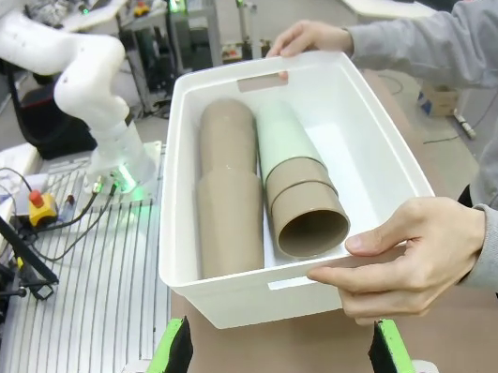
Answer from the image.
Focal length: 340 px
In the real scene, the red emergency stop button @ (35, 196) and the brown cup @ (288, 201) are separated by 799 mm, point to point.
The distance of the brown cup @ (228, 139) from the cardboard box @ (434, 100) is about 2262 mm.
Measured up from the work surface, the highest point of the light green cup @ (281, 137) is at 256 mm.
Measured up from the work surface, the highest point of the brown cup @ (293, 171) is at 263 mm.
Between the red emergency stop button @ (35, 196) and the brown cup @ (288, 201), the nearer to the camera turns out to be the brown cup.
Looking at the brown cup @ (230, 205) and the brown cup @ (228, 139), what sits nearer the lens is the brown cup @ (230, 205).
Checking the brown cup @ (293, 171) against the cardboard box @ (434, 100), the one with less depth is the brown cup.
